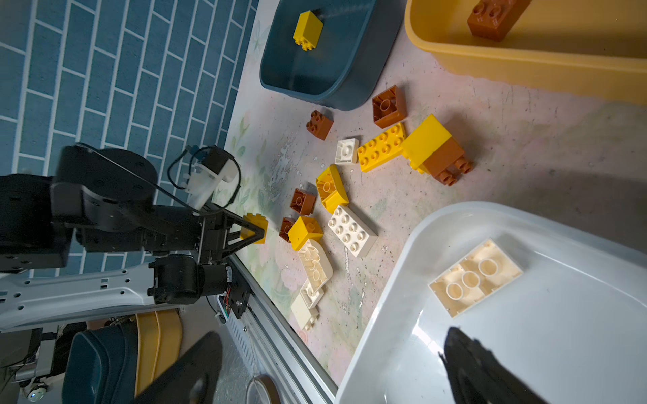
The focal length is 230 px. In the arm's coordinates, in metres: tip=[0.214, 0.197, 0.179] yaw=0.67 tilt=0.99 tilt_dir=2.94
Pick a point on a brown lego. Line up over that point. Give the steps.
Brown lego: at (389, 103)
Where the gripper would land: (443, 302)
Error right in the image ≈ -0.036 m
Error up in the image ≈ 0.201 m
Image right, in the arm's axes = (cos(yaw), sin(yaw)) = (cos(0.67), sin(0.67)) = (0.784, 0.621)
Image up, in the arm's axes = (-sin(yaw), cos(yaw)) = (-0.621, 0.784)
Move = error right × image right + error up × image up = -0.036 × (0.784, 0.621) + 0.201 × (-0.621, 0.784) = (-0.153, 0.135) m
Goal = tip + move = (0.214, 0.197) + (-0.153, 0.135) = (0.061, 0.332) m
Distance to move = √((-0.153)² + 0.135²) = 0.204 m
Already lined up (within 0.02 m)? 0.204 ≥ 0.02, so no
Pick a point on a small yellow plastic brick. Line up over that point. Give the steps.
Small yellow plastic brick: at (257, 219)
Where the gripper would land: (443, 302)
Error right in the image ≈ -0.263 m
Error up in the image ≈ 0.098 m
Image right, in the arm's axes = (cos(yaw), sin(yaw)) = (cos(0.67), sin(0.67)) = (0.784, 0.621)
Image up, in the arm's axes = (-sin(yaw), cos(yaw)) = (-0.621, 0.784)
Move = error right × image right + error up × image up = -0.263 × (0.784, 0.621) + 0.098 × (-0.621, 0.784) = (-0.267, -0.086) m
Goal = tip + move = (0.214, 0.197) + (-0.267, -0.086) = (-0.053, 0.111) m
Distance to move = √((-0.267)² + (-0.086)²) = 0.281 m
Already lined up (within 0.02 m)? 0.281 ≥ 0.02, so no
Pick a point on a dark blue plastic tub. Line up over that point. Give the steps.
Dark blue plastic tub: at (313, 79)
Where the gripper would land: (443, 302)
Error right in the image ≈ -0.184 m
Error up in the image ≈ 0.332 m
Image right, in the arm's axes = (cos(yaw), sin(yaw)) = (cos(0.67), sin(0.67)) = (0.784, 0.621)
Image up, in the arm's axes = (-sin(yaw), cos(yaw)) = (-0.621, 0.784)
Move = error right × image right + error up × image up = -0.184 × (0.784, 0.621) + 0.332 × (-0.621, 0.784) = (-0.350, 0.146) m
Goal = tip + move = (0.214, 0.197) + (-0.350, 0.146) = (-0.136, 0.343) m
Distance to move = √((-0.350)² + 0.146²) = 0.379 m
Already lined up (within 0.02 m)? 0.379 ≥ 0.02, so no
